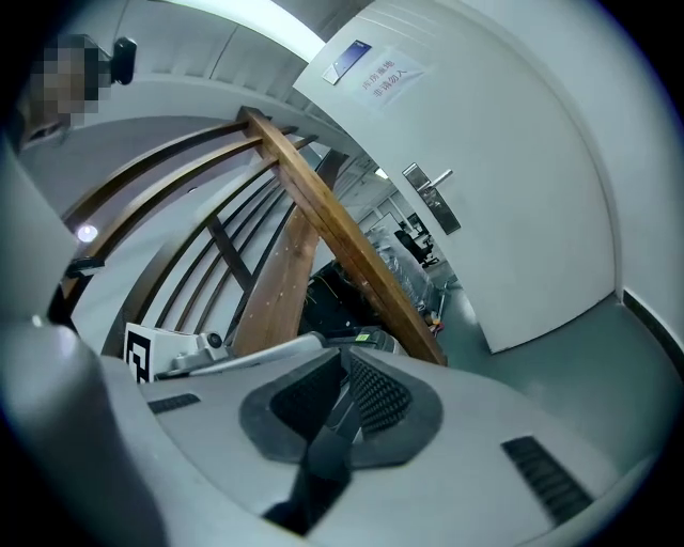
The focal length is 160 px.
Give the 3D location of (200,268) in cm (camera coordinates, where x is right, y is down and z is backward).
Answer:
(-156.2, -2.2, -141.8)

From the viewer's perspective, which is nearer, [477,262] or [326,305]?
[477,262]

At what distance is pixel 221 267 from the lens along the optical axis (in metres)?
1.622

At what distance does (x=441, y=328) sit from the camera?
1.238 m

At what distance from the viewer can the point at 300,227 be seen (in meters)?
0.812

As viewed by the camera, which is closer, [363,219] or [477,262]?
[477,262]

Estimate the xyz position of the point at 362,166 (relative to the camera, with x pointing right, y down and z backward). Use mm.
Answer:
(432, -2432, -3363)

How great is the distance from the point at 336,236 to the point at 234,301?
58.63 inches

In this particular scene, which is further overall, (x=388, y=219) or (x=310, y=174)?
(x=388, y=219)

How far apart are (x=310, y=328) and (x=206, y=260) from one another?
4.824 ft

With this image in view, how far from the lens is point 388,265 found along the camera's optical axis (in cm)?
132.9

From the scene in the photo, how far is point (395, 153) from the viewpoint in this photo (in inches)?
23.33

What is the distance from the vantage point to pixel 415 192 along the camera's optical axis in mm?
630

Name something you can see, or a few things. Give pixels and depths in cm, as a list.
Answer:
- lock plate (431, 197): 60.1 cm

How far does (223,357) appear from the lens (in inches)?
5.02

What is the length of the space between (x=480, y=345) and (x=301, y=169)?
1576mm

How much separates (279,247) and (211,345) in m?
0.587

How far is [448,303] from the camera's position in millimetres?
1481
